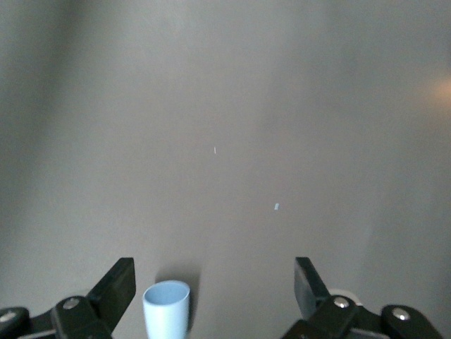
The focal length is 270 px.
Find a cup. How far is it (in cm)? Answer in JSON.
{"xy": [167, 311], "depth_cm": 46.3}
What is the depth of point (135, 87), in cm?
49.3
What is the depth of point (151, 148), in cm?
49.9
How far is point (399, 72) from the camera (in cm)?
54.4
